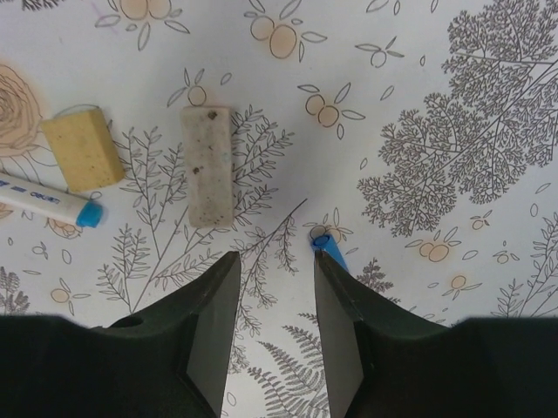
Measured against the claw, the small tan eraser located at x=78, y=137 lies left.
The range from the camera to the long tan eraser located at x=206, y=125 is 14 centimetres.
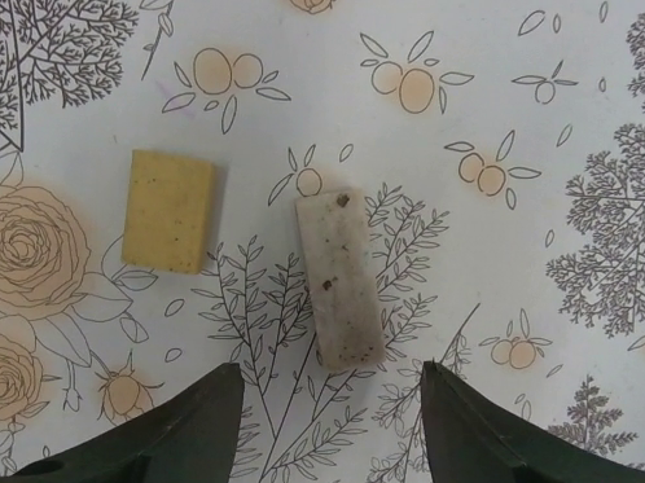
The range from the camera to the long tan eraser located at x=332, y=218 is 15 centimetres.
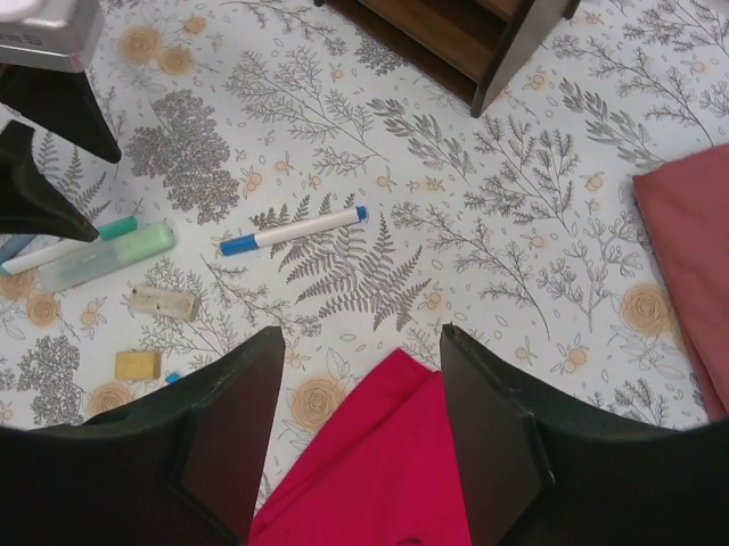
The range from the camera to the blue cap located at x=246, y=243 is 37 centimetres.
